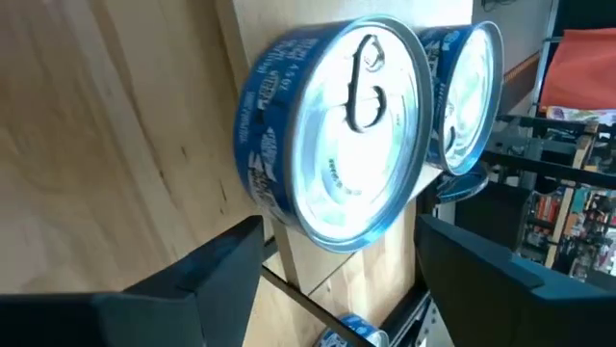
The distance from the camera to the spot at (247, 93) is 101 millimeters.
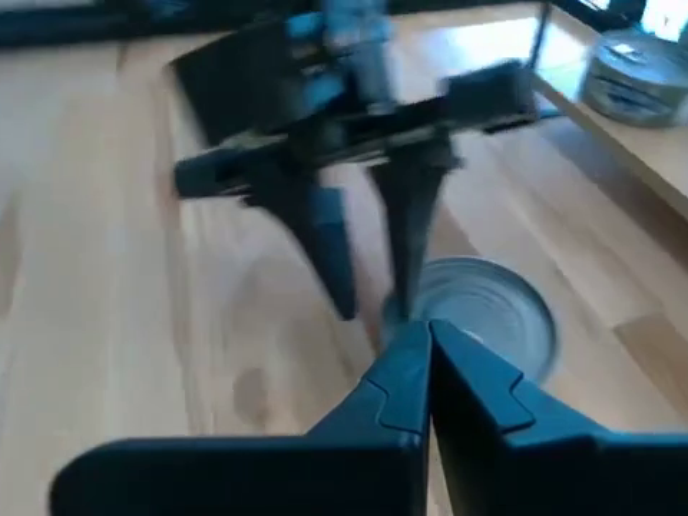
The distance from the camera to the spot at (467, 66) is 484 millimeters.
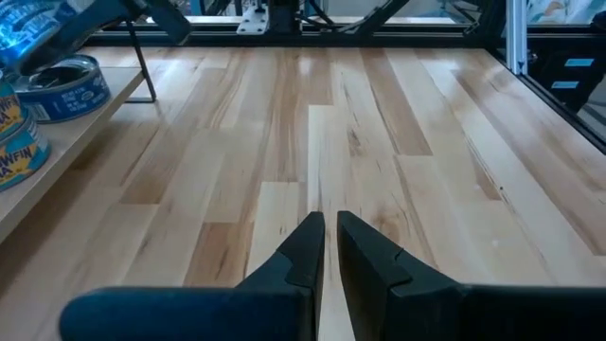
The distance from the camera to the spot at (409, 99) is 416 millimeters.
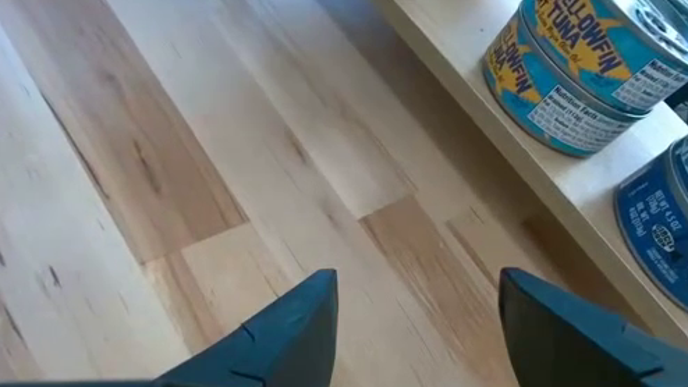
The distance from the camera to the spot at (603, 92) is 190 millimeters.
